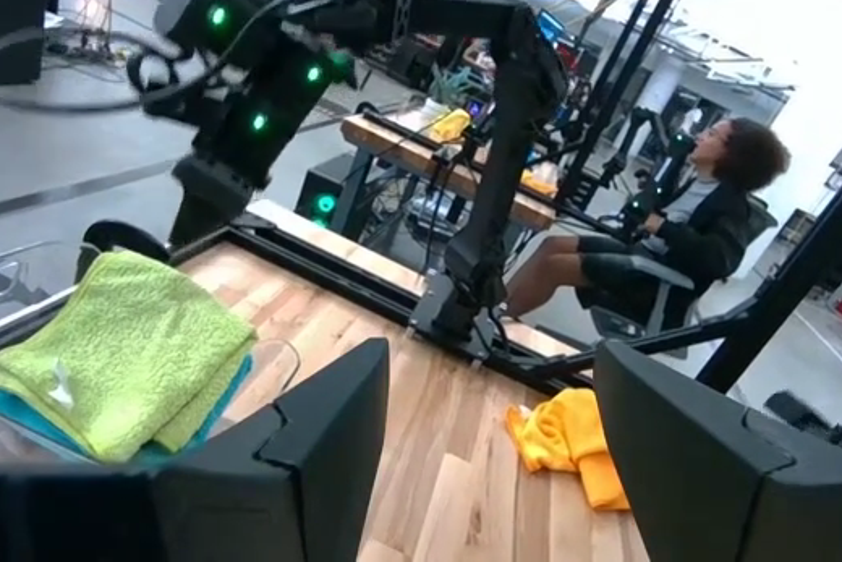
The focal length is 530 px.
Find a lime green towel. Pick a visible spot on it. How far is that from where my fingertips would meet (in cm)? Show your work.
Where the fingertips would meet: at (502, 366), depth: about 11.0 cm
Lime green towel: at (123, 370), depth: about 44.1 cm
Forward = object depth - fingertip depth = 44.1 - 11.0 = 33.1 cm
Right of the fingertips: about -29.0 cm
Down from the fingertips: about 6.2 cm
Distance = sqrt(forward^2 + right^2 + down^2) = sqrt(33.1^2 + (-29.0)^2 + 6.2^2) = 44.4 cm
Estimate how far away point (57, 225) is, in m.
2.20
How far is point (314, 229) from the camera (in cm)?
92.8
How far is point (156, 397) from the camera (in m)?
0.43
